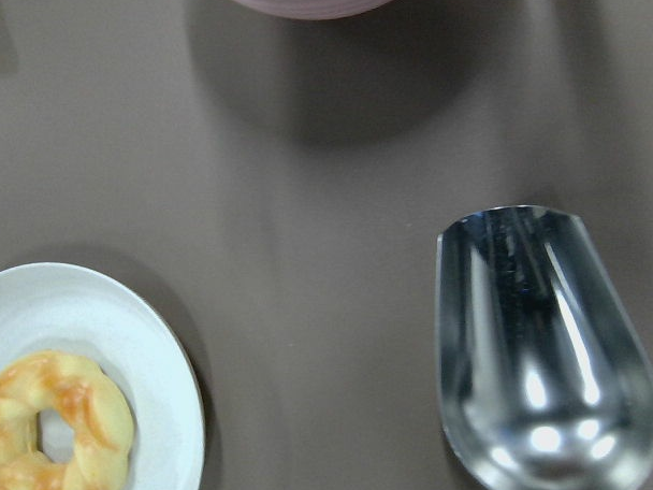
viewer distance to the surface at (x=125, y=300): 30.5 cm
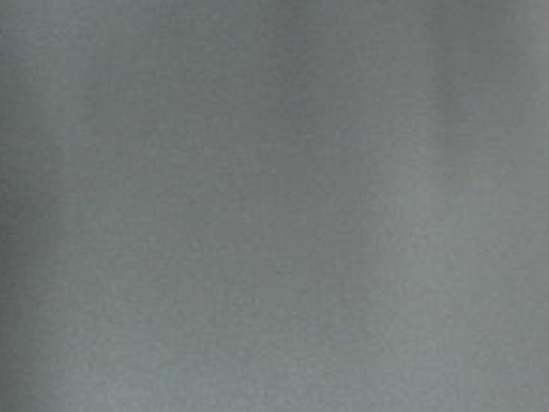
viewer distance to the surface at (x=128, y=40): 32.3 cm
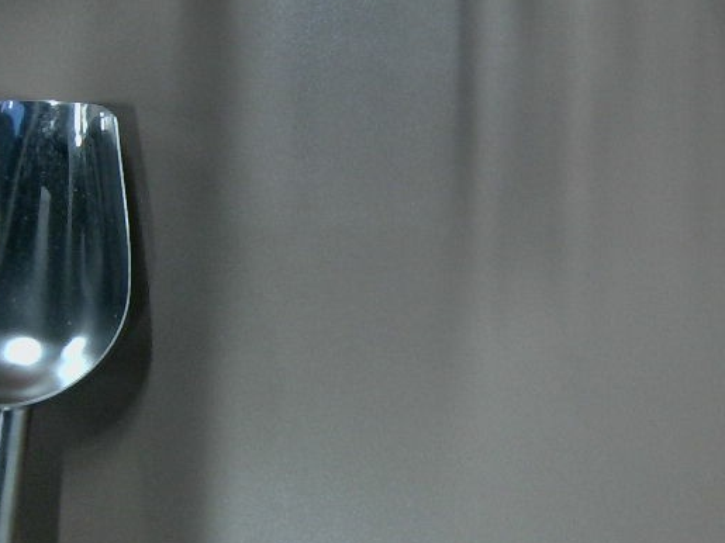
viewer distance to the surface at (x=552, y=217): 33.9 cm
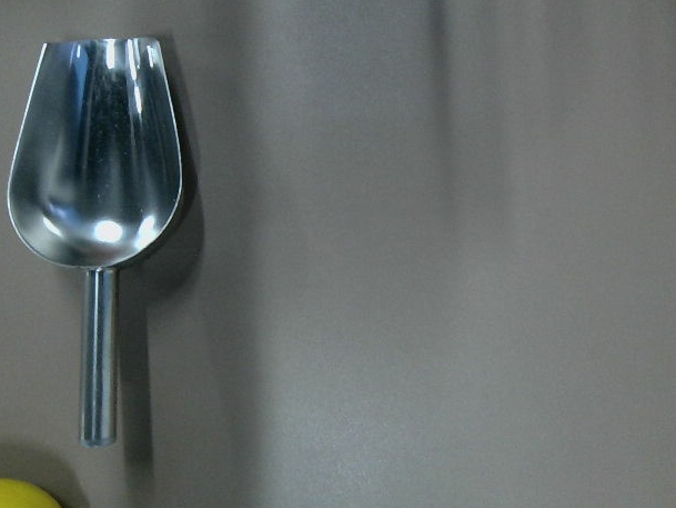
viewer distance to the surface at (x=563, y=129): 32.2 cm
